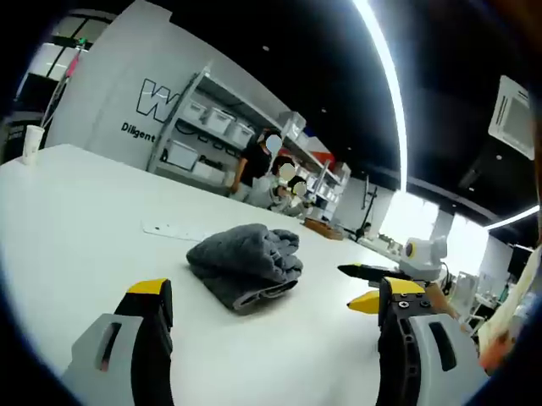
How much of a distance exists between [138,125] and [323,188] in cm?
403.0

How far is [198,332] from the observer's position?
0.425 ft

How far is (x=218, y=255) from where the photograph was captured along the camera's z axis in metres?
0.21

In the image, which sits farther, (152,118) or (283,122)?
(283,122)

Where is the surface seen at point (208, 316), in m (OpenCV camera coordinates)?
(-0.072, 0.125, 0.159)

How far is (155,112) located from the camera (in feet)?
5.86

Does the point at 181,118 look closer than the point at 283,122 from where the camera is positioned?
Yes

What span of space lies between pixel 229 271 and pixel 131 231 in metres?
0.19

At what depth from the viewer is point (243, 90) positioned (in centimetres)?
255.3

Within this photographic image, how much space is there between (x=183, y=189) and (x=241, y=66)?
2745 millimetres

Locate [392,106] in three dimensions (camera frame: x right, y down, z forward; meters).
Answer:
(1.893, -1.538, 2.126)

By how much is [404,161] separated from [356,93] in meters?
2.00

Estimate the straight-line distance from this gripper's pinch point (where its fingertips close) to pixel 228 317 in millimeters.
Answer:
108

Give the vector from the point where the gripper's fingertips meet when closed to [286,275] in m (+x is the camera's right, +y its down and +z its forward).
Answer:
(0.020, 0.054, 0.120)

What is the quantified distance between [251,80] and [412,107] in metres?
2.70

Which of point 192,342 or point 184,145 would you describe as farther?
point 184,145

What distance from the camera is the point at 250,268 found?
0.20 meters

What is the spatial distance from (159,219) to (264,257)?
10.80 inches

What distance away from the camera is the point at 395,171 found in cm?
423.5

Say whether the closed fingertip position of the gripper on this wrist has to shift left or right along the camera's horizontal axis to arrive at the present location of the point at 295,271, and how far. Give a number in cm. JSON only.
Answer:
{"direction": "right", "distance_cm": 3.8}

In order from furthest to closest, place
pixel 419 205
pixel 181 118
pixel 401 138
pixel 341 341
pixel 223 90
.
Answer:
pixel 419 205, pixel 401 138, pixel 223 90, pixel 181 118, pixel 341 341

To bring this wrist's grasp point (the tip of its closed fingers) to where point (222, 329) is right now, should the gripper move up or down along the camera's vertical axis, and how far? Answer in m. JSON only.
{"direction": "down", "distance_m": 0.083}

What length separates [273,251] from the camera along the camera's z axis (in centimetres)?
21.1

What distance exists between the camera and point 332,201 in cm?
510.3

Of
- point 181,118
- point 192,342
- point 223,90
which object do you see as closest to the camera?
point 192,342

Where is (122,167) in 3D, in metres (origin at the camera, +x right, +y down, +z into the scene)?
(-0.641, -0.150, 0.545)

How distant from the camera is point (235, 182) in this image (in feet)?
6.31
